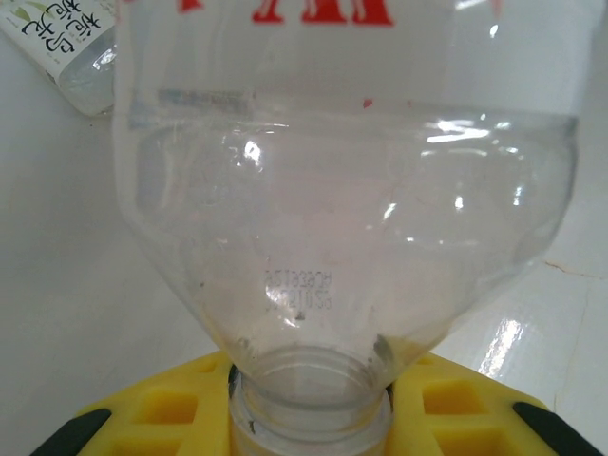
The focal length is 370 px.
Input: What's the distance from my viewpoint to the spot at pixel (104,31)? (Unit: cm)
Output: 21.5 cm
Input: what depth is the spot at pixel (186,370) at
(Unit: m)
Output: 0.074 m
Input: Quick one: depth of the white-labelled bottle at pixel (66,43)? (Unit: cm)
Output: 21.3 cm
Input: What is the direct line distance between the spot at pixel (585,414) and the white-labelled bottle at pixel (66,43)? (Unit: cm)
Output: 36.3 cm
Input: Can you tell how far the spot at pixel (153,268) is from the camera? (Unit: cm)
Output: 22.3 cm
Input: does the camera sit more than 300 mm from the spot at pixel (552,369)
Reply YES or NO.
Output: NO
